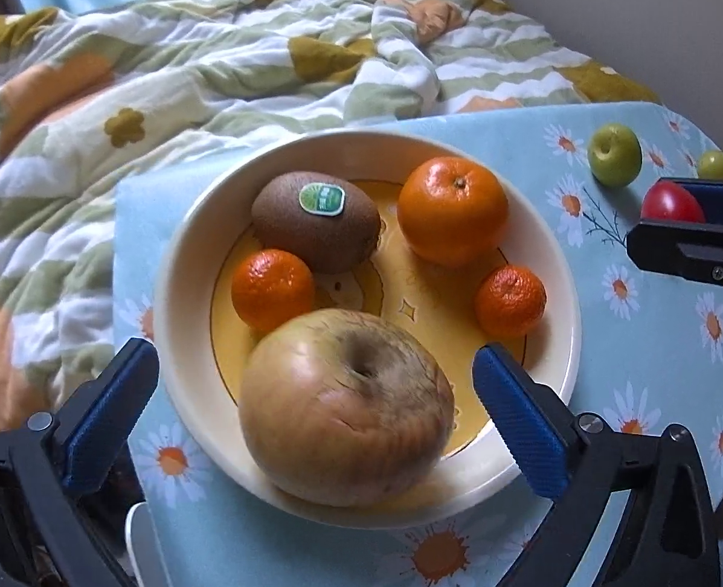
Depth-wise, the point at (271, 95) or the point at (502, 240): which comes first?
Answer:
the point at (502, 240)
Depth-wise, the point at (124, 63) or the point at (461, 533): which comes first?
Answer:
the point at (461, 533)
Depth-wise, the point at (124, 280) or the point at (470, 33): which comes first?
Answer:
the point at (124, 280)
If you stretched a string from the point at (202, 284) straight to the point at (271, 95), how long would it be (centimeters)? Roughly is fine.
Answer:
~49 cm
